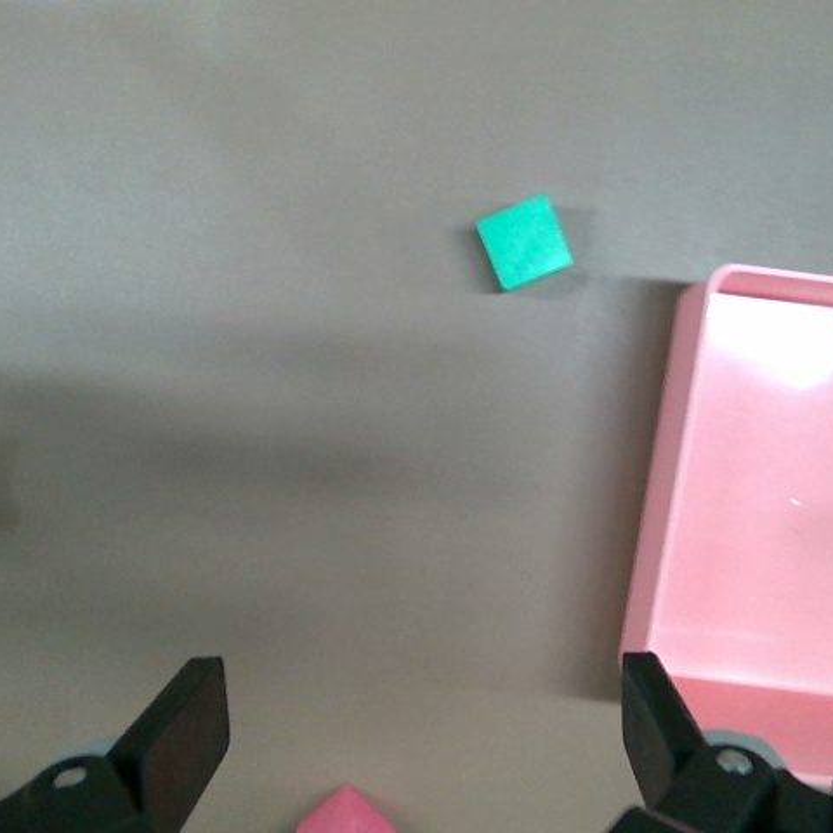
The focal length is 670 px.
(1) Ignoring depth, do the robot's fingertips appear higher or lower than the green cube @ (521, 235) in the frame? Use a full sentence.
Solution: In the frame, the robot's fingertips appear lower than the green cube @ (521, 235).
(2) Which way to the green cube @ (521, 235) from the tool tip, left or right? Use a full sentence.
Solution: With respect to the fingers, the green cube @ (521, 235) is located on the right.
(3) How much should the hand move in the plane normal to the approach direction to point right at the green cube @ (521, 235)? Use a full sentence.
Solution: In gripper coordinates, pointing the fingers straight at the green cube @ (521, 235) calls for a shift of 1.9 in to the right and 5.8 in up.
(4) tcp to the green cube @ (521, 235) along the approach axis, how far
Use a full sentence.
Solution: The remaining forward travel before the fingers are even with the green cube @ (521, 235) is 11.4 in.
